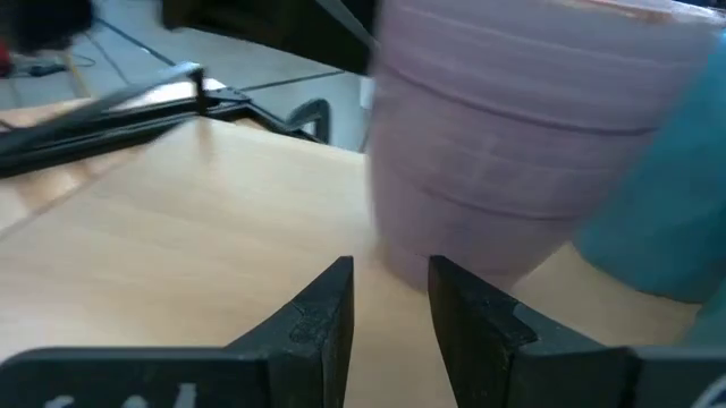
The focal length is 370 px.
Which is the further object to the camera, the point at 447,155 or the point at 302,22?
the point at 302,22

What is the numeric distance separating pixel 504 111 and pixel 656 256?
11.2 cm

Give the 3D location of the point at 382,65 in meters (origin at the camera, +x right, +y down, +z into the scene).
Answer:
(0.006, -0.041, 0.105)

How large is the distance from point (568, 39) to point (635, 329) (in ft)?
0.423

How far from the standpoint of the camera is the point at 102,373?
0.035 meters

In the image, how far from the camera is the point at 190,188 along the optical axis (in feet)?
0.583

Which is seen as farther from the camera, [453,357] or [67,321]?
[67,321]

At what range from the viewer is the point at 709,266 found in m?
0.145

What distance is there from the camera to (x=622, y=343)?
14.0 cm

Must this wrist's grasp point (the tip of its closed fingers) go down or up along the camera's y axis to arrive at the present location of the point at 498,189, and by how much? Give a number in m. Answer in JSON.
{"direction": "up", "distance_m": 0.023}

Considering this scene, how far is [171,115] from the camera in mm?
535

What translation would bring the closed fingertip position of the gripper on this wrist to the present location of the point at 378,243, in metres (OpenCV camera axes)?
(-0.002, -0.002, 0.056)

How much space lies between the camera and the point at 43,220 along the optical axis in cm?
14.7

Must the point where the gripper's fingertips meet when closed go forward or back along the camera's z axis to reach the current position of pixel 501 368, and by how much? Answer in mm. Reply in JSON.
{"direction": "back", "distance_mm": 46}

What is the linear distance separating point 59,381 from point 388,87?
0.094 m

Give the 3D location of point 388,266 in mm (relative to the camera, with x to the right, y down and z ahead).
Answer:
(12, 25, 154)

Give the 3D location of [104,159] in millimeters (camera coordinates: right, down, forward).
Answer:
(-314, -58, 446)

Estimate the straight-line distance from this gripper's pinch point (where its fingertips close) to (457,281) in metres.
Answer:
0.026

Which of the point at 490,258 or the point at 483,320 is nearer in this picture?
the point at 483,320

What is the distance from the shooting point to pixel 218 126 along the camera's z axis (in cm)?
23.1

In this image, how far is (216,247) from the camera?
149 mm

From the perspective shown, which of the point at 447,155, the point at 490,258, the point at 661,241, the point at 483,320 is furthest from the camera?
the point at 661,241

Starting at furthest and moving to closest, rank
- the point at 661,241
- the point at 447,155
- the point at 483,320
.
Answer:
1. the point at 661,241
2. the point at 447,155
3. the point at 483,320

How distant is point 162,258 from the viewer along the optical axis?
141mm

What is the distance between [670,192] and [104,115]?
1.953 ft

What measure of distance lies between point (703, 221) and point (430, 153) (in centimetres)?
11.1
